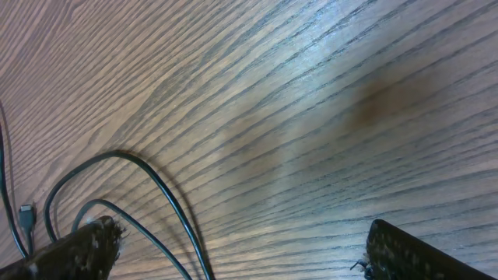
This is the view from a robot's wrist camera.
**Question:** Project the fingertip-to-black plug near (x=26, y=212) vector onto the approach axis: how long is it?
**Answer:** The remaining forward travel before the fingers are even with the black plug near (x=26, y=212) is 14.4 cm.

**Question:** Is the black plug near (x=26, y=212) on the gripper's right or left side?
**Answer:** Relative to the end effector, the black plug near (x=26, y=212) falls on the left.

